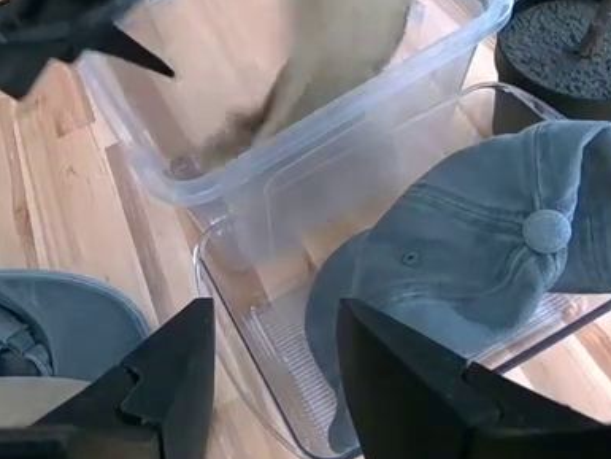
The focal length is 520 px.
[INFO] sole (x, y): No sole in this image.
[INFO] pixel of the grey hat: 511,243
